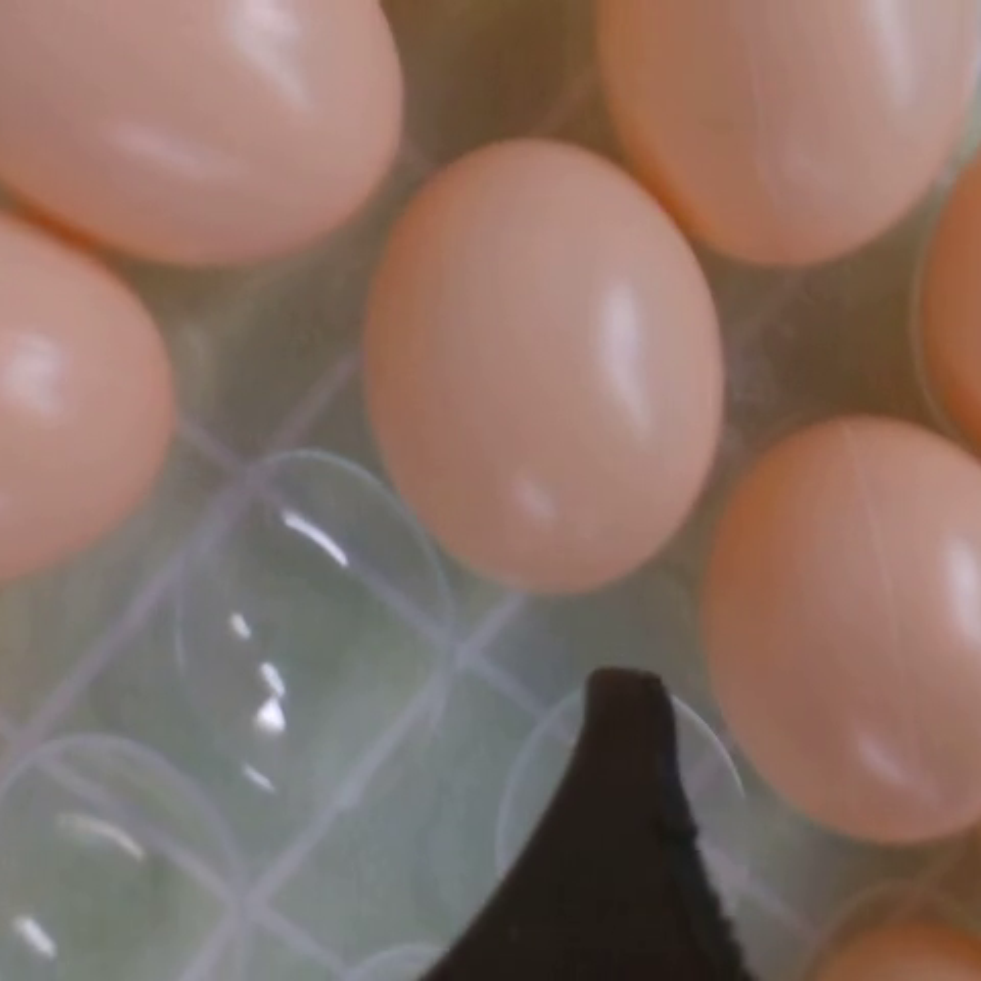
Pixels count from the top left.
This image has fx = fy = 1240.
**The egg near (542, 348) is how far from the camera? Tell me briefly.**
Estimated at 143 mm.

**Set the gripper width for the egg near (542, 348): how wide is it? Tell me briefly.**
Close to 45 mm.

